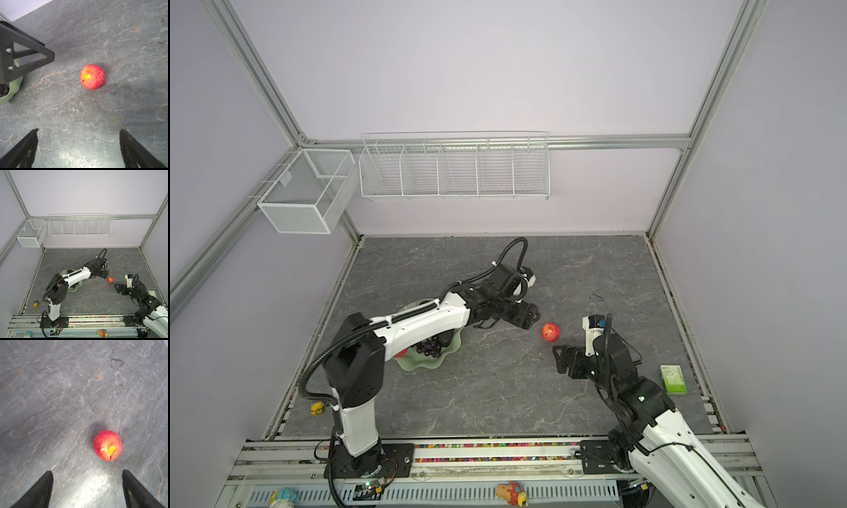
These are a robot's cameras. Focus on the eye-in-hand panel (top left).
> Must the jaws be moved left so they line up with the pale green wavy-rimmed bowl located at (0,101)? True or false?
true
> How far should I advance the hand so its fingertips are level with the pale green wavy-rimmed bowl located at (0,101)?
Along the gripper's pointing direction, the pale green wavy-rimmed bowl located at (0,101) lies ahead of the fingertips by 19.2cm.
